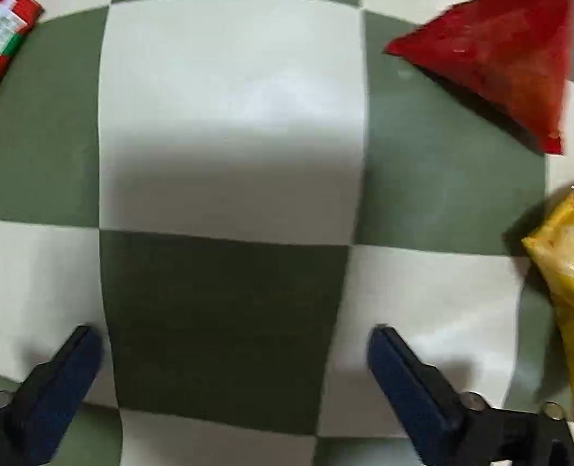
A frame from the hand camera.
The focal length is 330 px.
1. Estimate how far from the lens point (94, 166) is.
11.0 cm.
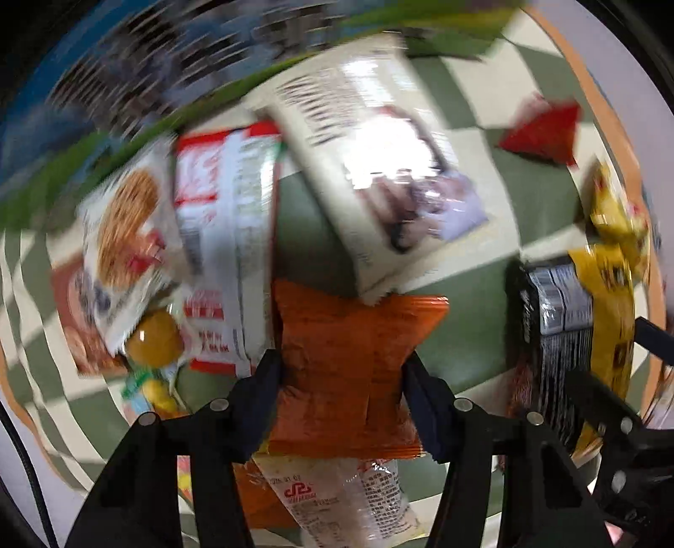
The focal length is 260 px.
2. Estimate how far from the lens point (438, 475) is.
15.1 cm.
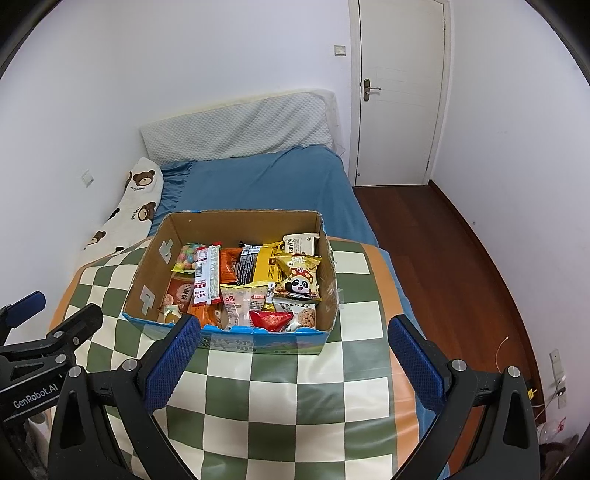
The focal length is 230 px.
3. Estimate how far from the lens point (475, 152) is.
125.8 cm.
